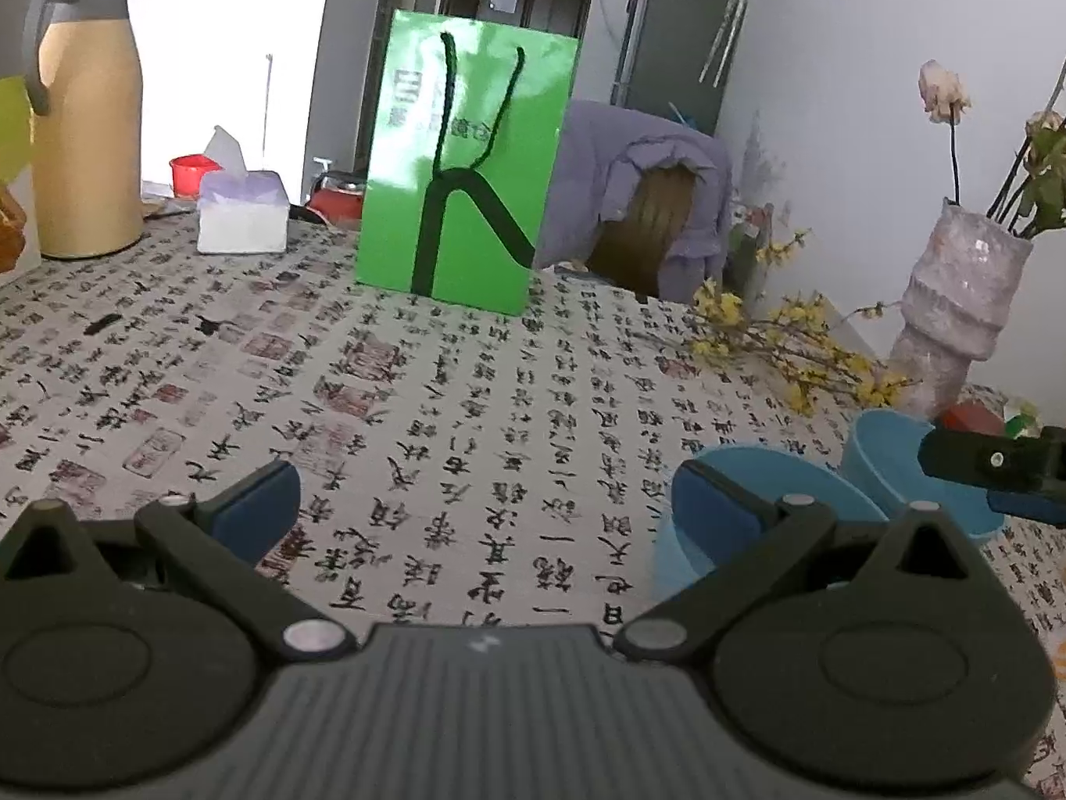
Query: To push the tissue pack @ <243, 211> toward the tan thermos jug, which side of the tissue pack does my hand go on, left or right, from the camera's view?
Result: right
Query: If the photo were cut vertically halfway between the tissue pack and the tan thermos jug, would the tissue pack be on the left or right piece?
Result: right
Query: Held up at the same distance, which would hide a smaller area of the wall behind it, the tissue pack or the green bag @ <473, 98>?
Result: the tissue pack
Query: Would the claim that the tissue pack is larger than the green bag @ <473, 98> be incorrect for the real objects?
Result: yes
